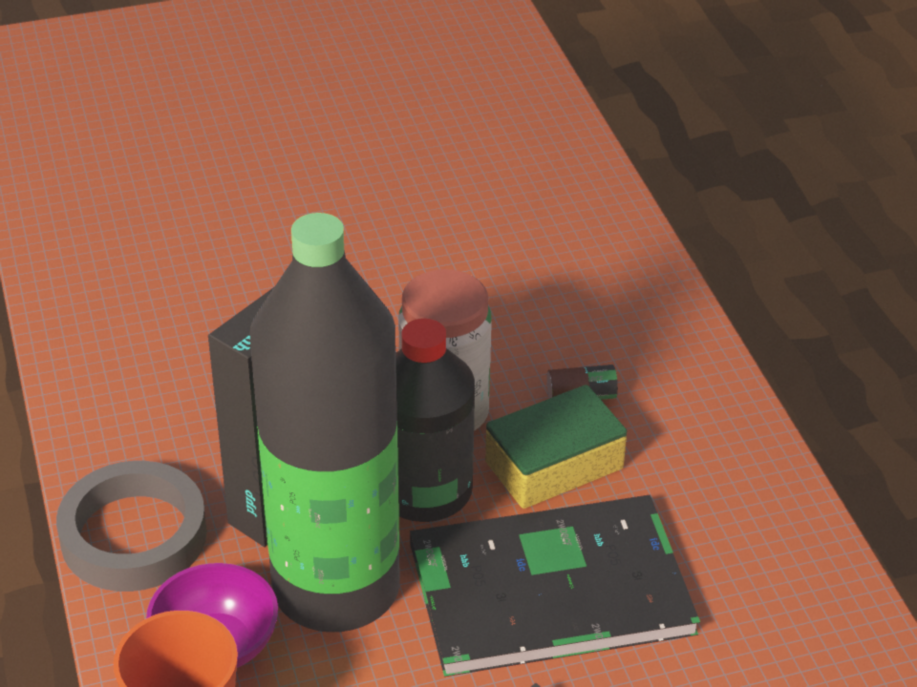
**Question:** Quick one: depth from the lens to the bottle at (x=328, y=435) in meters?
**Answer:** 1.13 metres.

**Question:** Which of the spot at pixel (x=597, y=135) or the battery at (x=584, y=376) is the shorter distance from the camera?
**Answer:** The battery at (x=584, y=376).

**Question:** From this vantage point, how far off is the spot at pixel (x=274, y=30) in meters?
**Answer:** 1.80 metres.

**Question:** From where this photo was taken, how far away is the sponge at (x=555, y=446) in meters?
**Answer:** 1.33 metres.

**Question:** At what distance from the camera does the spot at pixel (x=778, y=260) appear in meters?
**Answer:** 2.68 metres.

